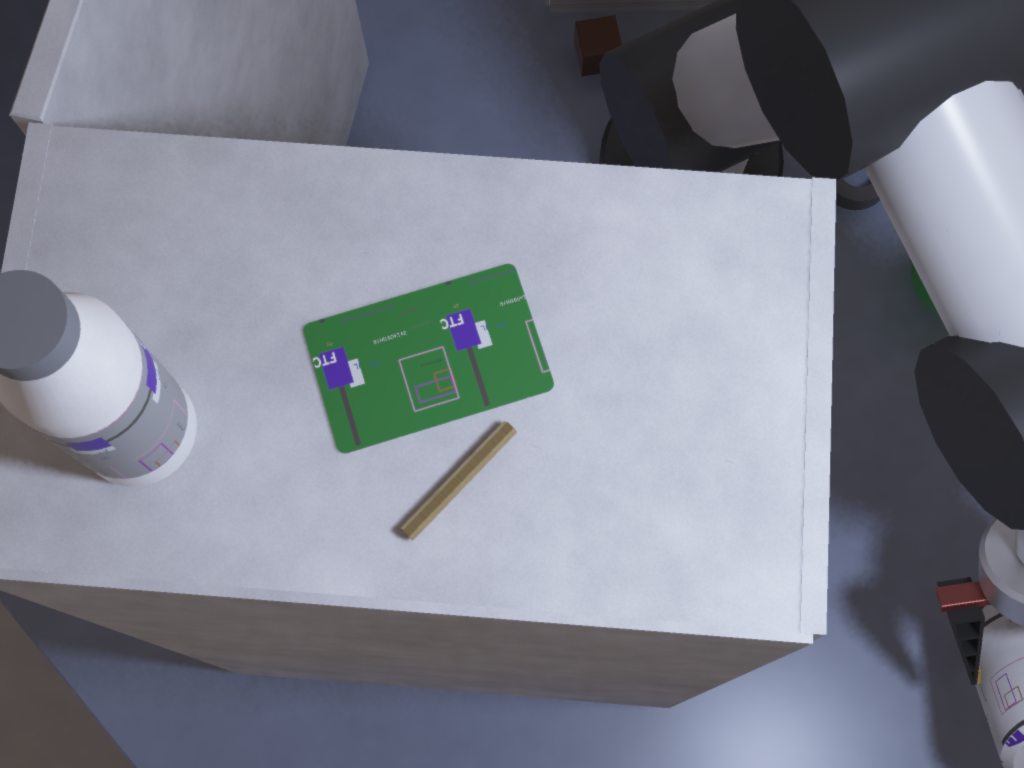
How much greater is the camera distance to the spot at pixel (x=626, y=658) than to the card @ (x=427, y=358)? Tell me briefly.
Around 9.8 centimeters deeper.
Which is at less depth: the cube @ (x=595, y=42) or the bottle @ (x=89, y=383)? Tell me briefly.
The bottle is closest.
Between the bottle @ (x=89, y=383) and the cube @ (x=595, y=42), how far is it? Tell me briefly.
I get 77.6 centimeters.
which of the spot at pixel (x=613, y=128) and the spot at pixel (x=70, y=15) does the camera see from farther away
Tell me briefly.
The spot at pixel (x=613, y=128) sits farther back.
